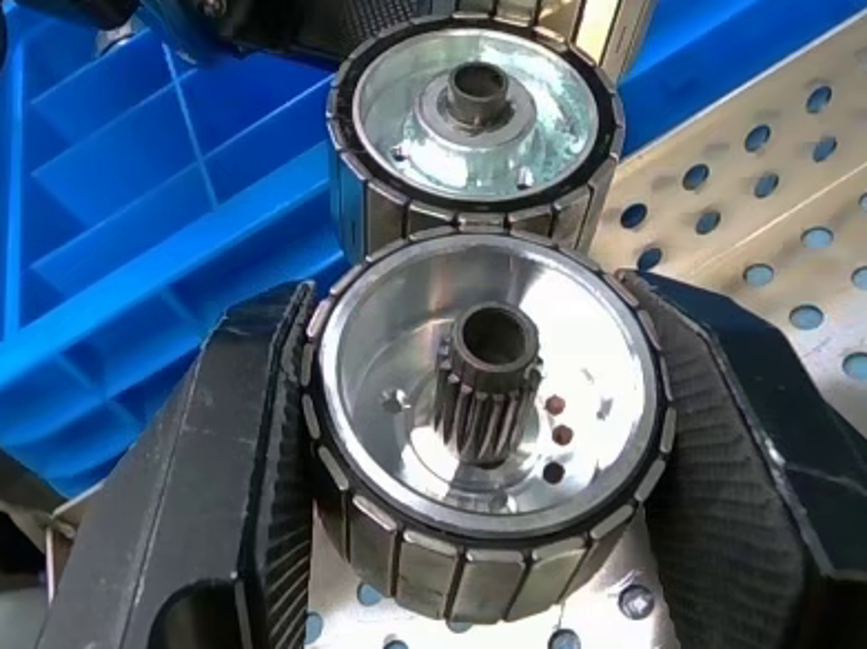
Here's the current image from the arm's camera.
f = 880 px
- which nearer the blue tray vs the metal roller seen at (471, 521): metal roller
- the metal roller seen at (471, 521) width (cm): 3.3
